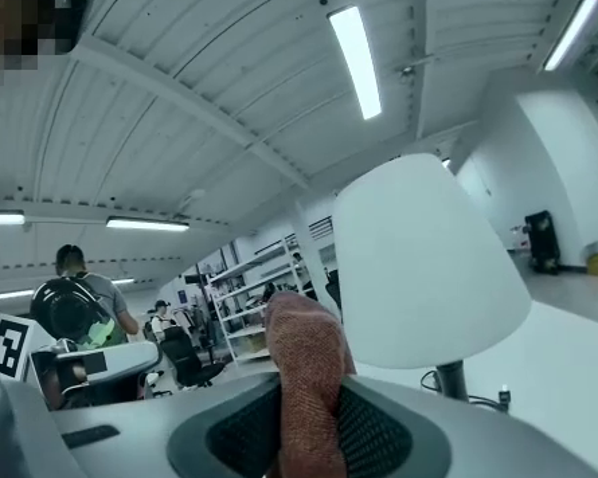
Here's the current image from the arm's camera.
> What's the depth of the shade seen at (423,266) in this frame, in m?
0.143 m
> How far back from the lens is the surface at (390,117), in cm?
260.5 cm
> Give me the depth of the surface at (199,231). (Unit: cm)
398.4 cm
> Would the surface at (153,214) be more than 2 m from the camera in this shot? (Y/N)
Y
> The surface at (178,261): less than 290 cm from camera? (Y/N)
N
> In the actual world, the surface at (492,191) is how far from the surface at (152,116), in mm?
4973 mm
